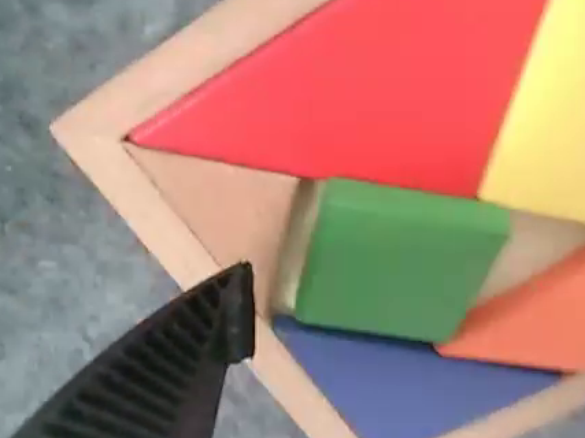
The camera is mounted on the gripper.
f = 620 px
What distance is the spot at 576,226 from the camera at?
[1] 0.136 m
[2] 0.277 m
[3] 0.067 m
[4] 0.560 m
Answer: 1
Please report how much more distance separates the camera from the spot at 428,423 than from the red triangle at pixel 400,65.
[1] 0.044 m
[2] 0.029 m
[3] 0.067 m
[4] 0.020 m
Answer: 1
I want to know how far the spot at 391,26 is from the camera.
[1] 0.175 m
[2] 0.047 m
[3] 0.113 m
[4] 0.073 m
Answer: 3
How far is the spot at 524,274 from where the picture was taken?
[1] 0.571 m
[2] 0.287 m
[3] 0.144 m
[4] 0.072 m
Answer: 3
